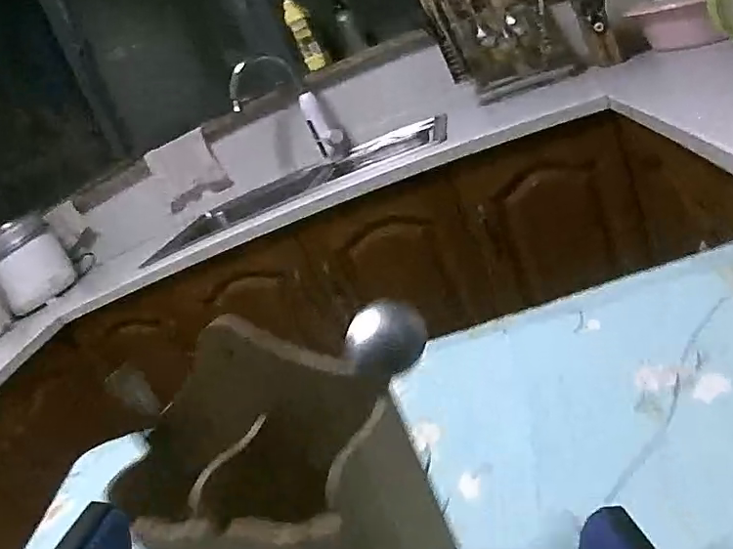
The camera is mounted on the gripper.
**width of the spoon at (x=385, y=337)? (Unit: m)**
Approx. 0.036 m

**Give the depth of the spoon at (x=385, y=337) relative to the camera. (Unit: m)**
Approx. 0.268 m

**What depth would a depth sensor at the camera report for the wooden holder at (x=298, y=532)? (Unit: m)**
Approx. 0.240 m

